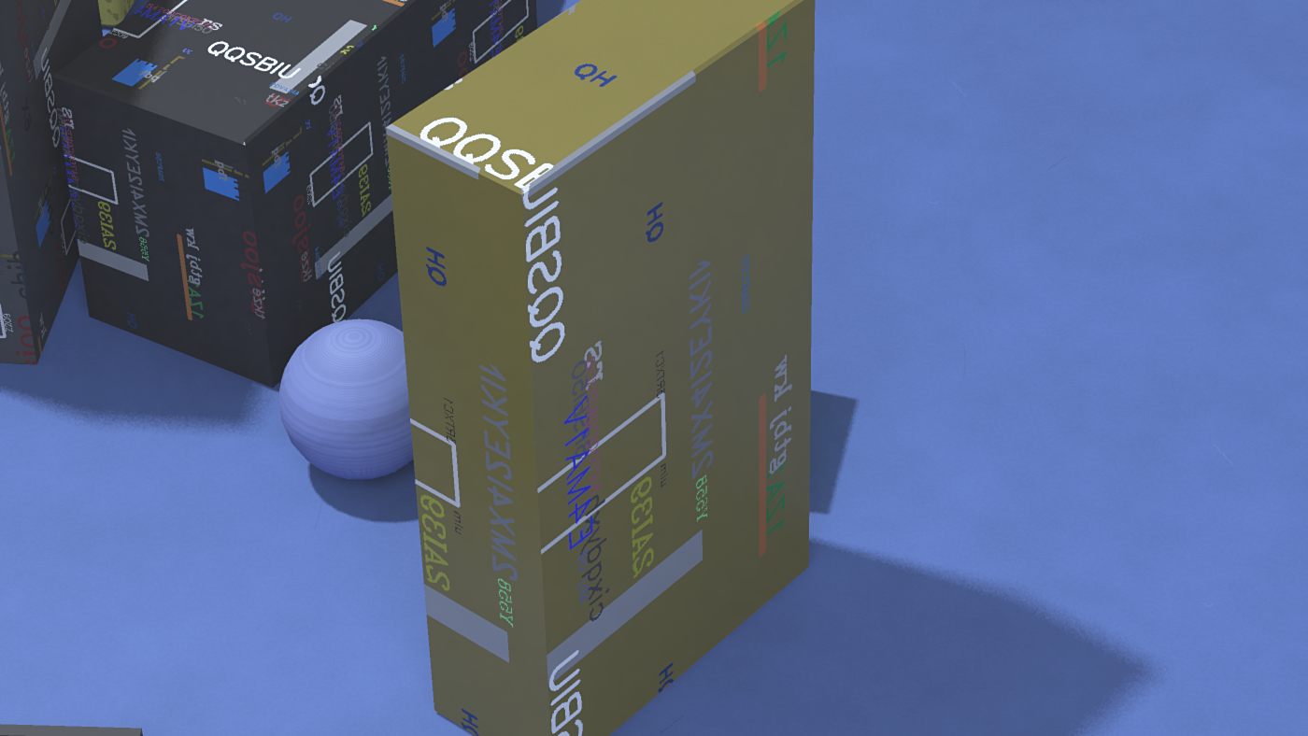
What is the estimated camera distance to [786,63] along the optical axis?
2.434 ft

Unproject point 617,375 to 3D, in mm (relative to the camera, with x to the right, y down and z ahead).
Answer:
(-8, 1, 739)

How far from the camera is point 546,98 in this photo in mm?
709

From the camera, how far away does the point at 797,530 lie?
83.1cm

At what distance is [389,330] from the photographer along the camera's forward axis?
0.859m

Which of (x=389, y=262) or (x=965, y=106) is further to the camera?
(x=965, y=106)

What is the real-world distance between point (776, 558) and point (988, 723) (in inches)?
2.59

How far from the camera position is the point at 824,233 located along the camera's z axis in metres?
0.949

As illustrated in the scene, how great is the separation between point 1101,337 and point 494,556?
22.1 cm

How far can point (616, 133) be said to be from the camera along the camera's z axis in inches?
27.64

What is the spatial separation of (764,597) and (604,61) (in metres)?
0.167

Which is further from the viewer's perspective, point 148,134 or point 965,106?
point 965,106

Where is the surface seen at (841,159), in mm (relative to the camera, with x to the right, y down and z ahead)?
(52, -58, 975)

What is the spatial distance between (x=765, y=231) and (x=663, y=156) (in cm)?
5.1

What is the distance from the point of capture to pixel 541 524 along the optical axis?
74.0 centimetres

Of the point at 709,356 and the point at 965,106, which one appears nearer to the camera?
the point at 709,356

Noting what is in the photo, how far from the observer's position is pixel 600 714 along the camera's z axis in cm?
79.3
